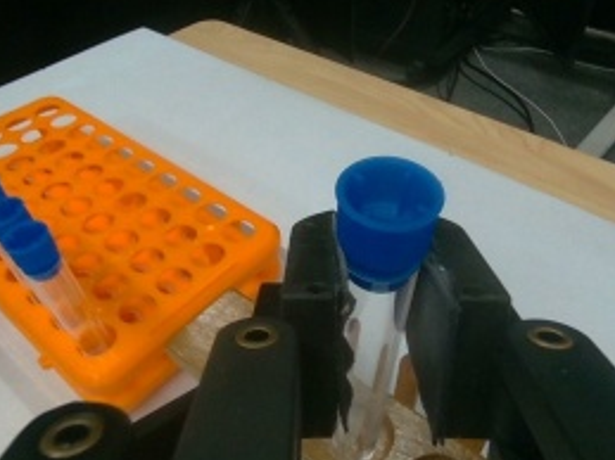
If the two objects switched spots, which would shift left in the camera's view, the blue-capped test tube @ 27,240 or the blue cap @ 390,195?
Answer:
the blue cap
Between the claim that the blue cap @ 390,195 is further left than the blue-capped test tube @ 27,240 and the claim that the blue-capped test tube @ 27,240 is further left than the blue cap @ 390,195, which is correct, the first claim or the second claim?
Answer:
the second claim
